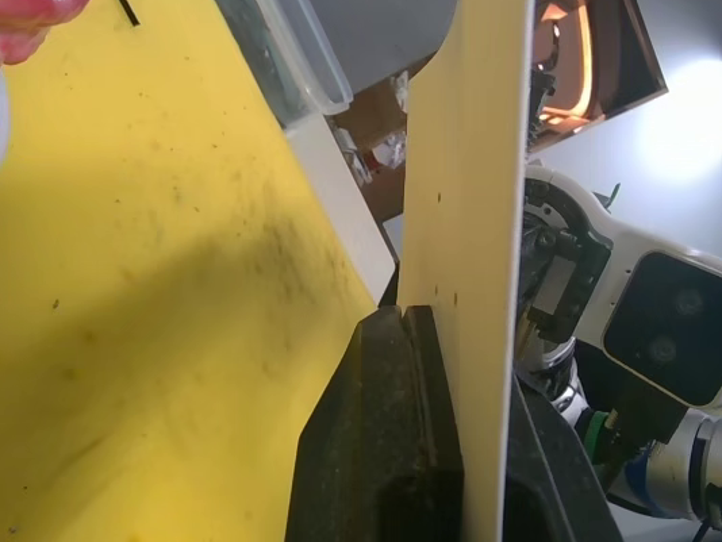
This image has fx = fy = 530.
Tell me if pixel (614, 439) is farther away than pixel (146, 227).
A) No B) Yes
A
From pixel (161, 26), how far is pixel (665, 430)?
A) 319 mm B) 163 mm C) 83 mm
A
What's the distance from my viewpoint to pixel (665, 430)?
A) 364 mm B) 178 mm C) 520 mm D) 255 mm
B
